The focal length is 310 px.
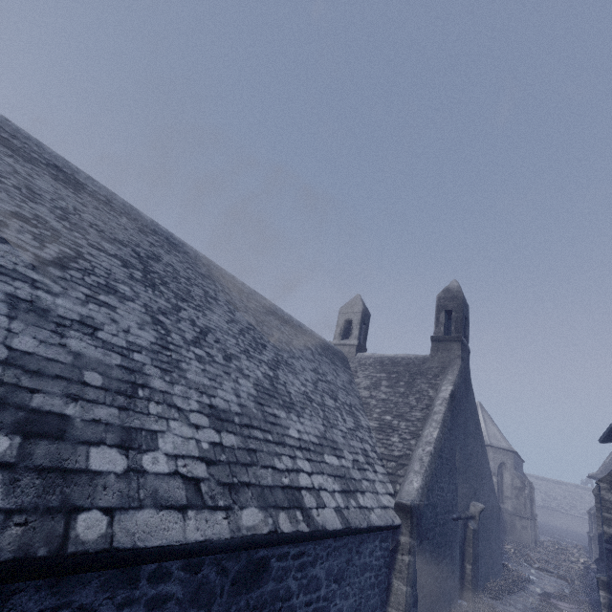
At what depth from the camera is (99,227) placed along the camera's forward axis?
22.4 feet

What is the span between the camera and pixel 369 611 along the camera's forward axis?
5.88 metres

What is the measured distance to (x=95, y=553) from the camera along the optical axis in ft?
7.75

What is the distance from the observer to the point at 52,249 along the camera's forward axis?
4828 millimetres

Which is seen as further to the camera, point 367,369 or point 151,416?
point 367,369

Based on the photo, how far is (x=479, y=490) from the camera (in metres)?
13.6

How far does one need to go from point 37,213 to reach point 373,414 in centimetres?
1091

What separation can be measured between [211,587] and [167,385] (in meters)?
2.40

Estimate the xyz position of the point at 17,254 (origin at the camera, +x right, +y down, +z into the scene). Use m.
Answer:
(-3.90, -0.69, 4.14)

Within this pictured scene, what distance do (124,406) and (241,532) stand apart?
1967mm

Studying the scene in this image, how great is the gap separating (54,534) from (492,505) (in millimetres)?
18804

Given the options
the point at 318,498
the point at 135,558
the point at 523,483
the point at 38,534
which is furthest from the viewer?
the point at 523,483

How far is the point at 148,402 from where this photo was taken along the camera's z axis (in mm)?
3908

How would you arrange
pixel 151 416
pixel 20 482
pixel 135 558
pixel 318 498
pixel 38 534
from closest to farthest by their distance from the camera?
pixel 38 534 → pixel 20 482 → pixel 135 558 → pixel 151 416 → pixel 318 498

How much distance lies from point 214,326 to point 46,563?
16.9 ft

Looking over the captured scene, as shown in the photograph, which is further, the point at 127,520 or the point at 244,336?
the point at 244,336

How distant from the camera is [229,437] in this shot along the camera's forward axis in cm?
458

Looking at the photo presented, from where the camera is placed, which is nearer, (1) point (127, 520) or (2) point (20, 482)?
(2) point (20, 482)

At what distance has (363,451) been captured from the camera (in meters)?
8.37

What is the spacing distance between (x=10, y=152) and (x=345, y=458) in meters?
9.92

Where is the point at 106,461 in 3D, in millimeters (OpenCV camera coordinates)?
(-1929, 1504, 2961)

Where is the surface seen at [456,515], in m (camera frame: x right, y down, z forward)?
(5.13, 7.14, 10.41)

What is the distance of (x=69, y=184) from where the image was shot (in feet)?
24.6
